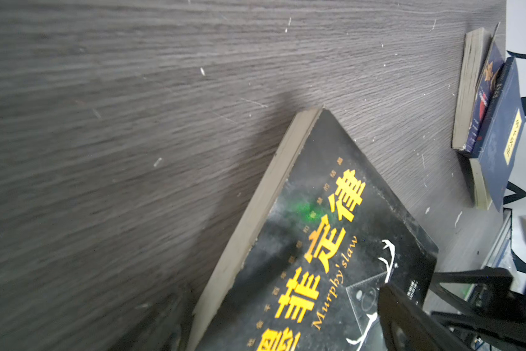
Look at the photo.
**If I rotate the picture 270 degrees clockwise, is the gripper above or below the navy book @ (x=492, y=155)?**
Below.

**Towing the black book @ (x=327, y=238) and the navy book @ (x=492, y=155) away from the lens together, is the black book @ (x=327, y=238) the trailing one?**
Yes.

**Tap the navy book @ (x=492, y=155) on its left side, camera view. Does the navy book @ (x=492, y=155) end up farther or closer, relative to the black book @ (x=327, y=238)?**
Farther.

**After applying np.flipud to the image, which would appear higher, the navy book @ (x=492, y=155) or the black book @ (x=327, y=238)?**
The black book.

**Reading the image line by line, starting at the top like a page of text, which of the black book @ (x=327, y=238) or the navy book @ (x=492, y=155) comes later?**
The black book.

